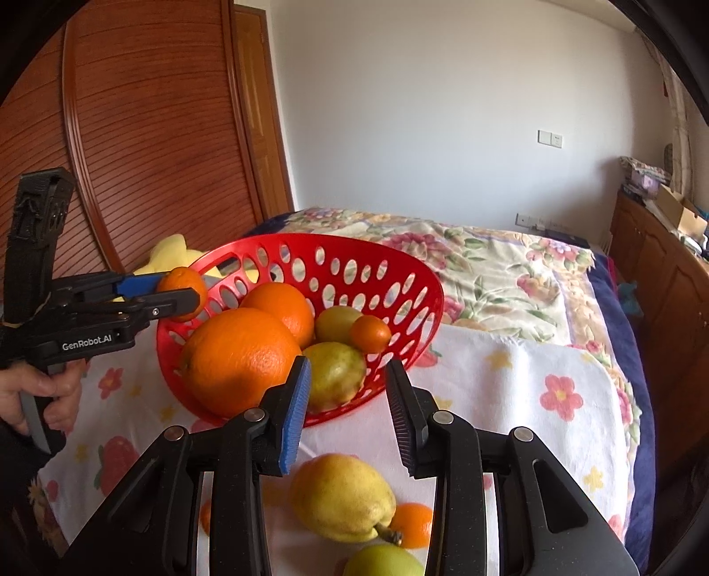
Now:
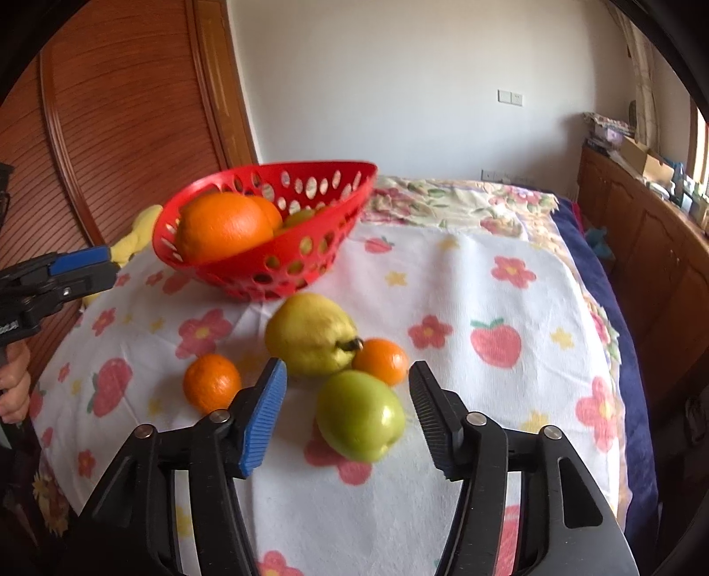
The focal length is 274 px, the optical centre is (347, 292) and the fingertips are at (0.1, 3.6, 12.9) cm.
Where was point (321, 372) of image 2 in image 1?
[351, 542]
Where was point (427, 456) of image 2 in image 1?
out of view
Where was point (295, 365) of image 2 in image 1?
[326, 536]
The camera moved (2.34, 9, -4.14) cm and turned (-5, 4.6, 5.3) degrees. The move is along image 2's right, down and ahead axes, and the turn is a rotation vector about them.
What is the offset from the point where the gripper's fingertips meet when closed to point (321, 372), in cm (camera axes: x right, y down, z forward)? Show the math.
Match in image 1: (351, 542)
Lens distortion: too large to triangulate
Depth by eye ≈ 16.9 cm
Right of the camera ≈ -1.7 cm
Down from the camera ≈ 5.1 cm
Offset = (right, down, depth) - fingertips = (-1.7, 5.1, 16.9) - (0.1, 3.6, 12.9) = (-1.8, 1.5, 4.0) cm
Between the fingers? no
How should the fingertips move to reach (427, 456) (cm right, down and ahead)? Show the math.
Match in image 1: out of view, so can't triangulate
Depth by eye ≈ 14.6 cm
Right of the camera ≈ 5.1 cm
Down from the camera ≈ 10.4 cm
Offset = (right, down, depth) - fingertips = (5.1, 10.4, 14.6) - (0.1, 3.6, 12.9) = (5.0, 6.8, 1.7) cm
Between the fingers? no
